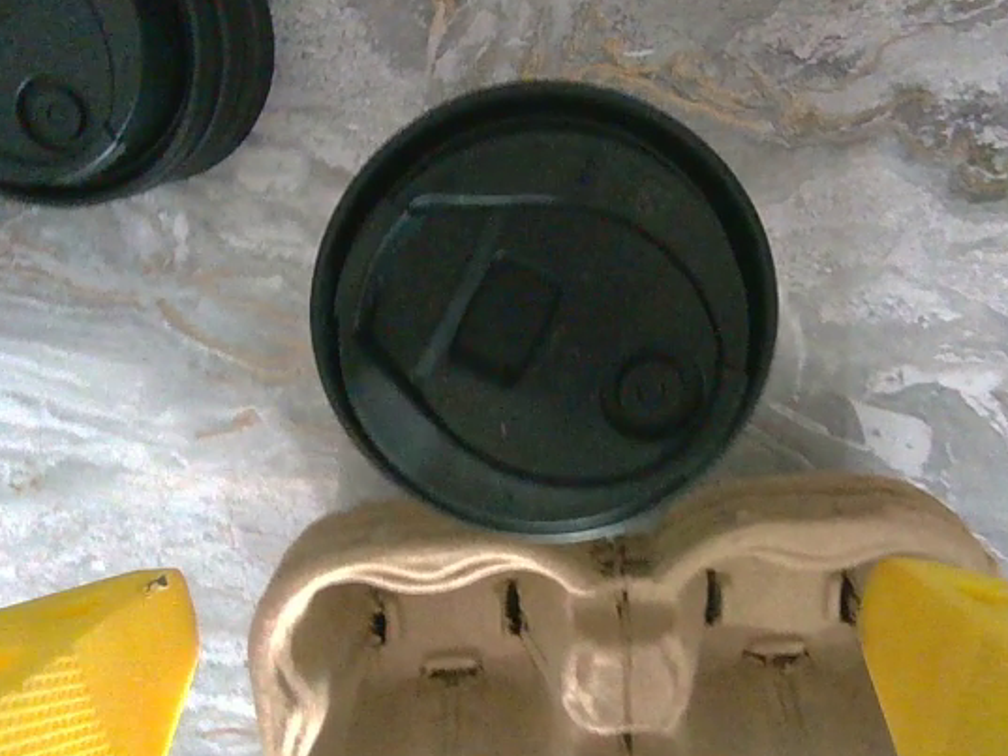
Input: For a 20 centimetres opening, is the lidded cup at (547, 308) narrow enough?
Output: yes
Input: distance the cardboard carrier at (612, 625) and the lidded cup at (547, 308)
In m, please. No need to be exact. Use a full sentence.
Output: The distance of the cardboard carrier at (612, 625) from the lidded cup at (547, 308) is about 0.12 metres.
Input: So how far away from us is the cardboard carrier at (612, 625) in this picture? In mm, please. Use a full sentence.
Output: From the lens, the cardboard carrier at (612, 625) is about 209 millimetres away.
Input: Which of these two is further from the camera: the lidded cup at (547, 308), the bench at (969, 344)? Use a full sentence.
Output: Measured from the camera, the farther of the lidded cup at (547, 308) and the bench at (969, 344) is the bench.
